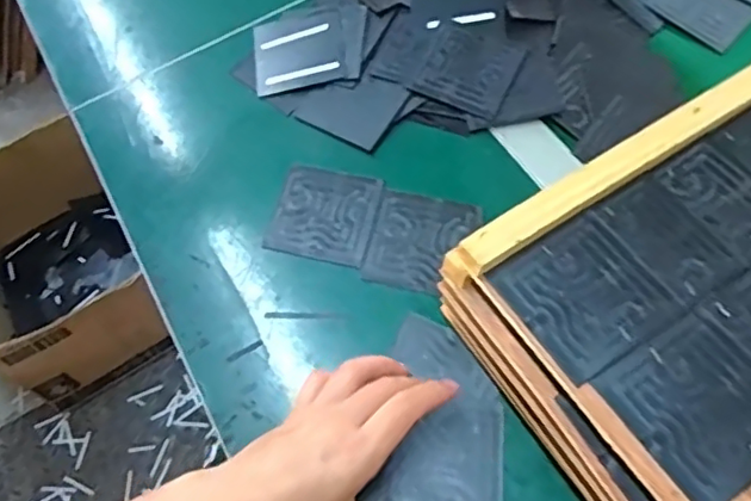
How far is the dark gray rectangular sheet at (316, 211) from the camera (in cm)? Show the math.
Edges: (277, 204), (373, 225)
Real size: about 7.9 cm
Apparent size = sqrt((373 - 277)^2 + (225 - 204)^2) = 98 px
Focal length: about 670 px
Distance from the camera = focal length * real size / apparent size = 670 * 7.9 / 98 = 54.0 cm
